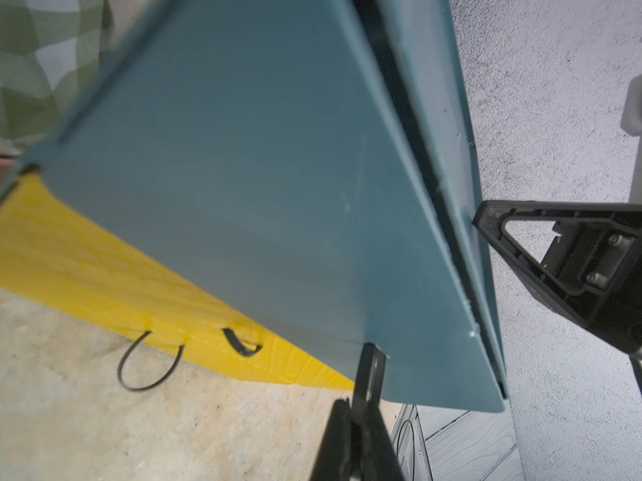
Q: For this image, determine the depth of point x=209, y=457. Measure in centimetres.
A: 22cm
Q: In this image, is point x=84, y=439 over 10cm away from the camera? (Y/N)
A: Y
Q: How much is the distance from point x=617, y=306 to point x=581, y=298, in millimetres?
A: 13mm
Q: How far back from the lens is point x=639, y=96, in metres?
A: 0.14m
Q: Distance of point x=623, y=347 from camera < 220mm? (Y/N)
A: Y
